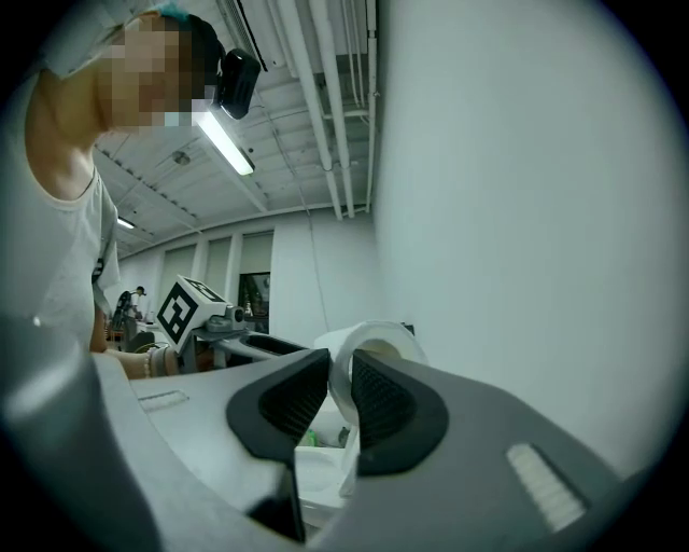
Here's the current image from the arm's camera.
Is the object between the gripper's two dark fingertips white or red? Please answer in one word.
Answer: White
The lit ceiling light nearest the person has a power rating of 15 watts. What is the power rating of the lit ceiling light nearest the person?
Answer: 15 watts
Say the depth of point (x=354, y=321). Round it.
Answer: 1.9 meters or so.
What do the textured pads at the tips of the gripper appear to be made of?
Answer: Black rubber or plastic
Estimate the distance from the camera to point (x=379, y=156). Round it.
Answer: Roughly 1.3 meters.
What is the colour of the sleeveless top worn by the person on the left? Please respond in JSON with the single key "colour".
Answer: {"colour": "white"}
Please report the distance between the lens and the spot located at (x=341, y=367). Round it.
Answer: Approximately 0.1 meters.
